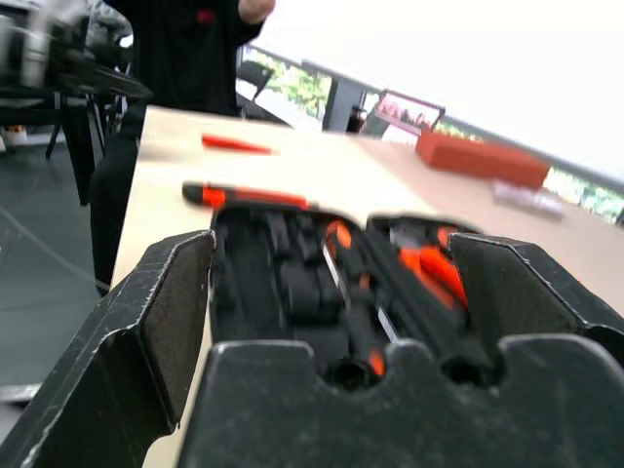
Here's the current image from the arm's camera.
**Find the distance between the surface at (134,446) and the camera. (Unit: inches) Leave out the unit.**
2.4

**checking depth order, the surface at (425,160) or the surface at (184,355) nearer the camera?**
surface at (184,355)

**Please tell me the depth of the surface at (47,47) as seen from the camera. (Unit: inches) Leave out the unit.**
14.4

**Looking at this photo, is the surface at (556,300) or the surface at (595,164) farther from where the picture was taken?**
surface at (595,164)

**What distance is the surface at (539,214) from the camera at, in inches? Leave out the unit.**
24.8

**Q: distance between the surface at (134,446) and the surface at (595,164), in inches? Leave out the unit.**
37.0

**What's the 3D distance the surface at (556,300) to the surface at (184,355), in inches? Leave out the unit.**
2.6

